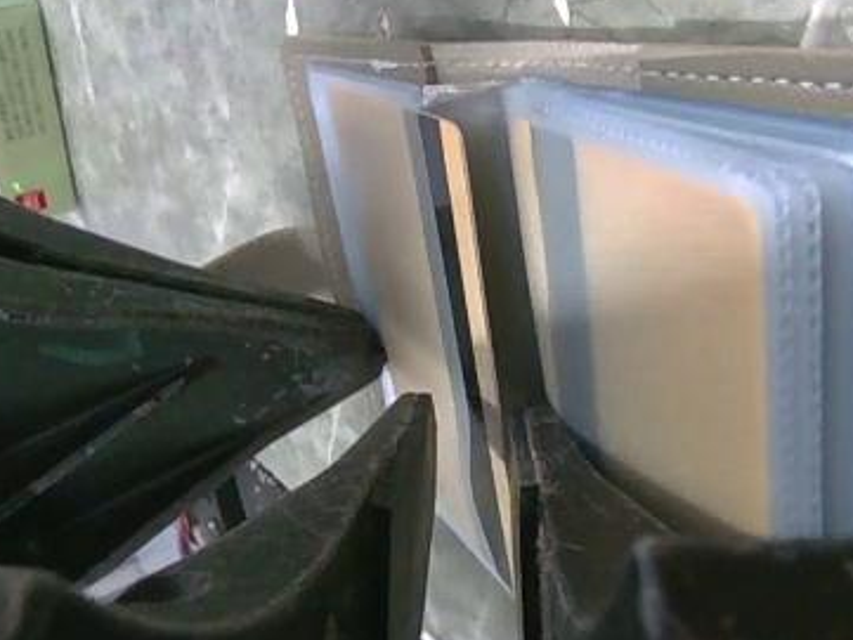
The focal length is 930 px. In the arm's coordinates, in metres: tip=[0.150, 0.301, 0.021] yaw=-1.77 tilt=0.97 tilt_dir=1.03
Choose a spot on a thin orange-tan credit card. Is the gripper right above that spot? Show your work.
Thin orange-tan credit card: pixel (473, 251)
Spot straight below the gripper: (550, 379)
Gap right in the picture ~ -0.003 m
Gap up in the picture ~ 0.028 m
Picture right, in the arm's axes = (cos(yaw), sin(yaw)) = (cos(-1.77), sin(-1.77)) = (-0.198, -0.980)
Picture up, in the arm's axes = (-sin(yaw), cos(yaw)) = (0.980, -0.198)
Move = gap right * picture right + gap up * picture up = -0.003 * (-0.198, -0.980) + 0.028 * (0.980, -0.198) = (0.028, -0.003) m
New position = tip + move = (0.150, 0.301) + (0.028, -0.003) = (0.178, 0.298) m
Distance to move = sqrt(0.028**2 + (-0.003)**2) = 0.028 m
Lined up (within 0.02 m)? 0.028 >= 0.02, so no
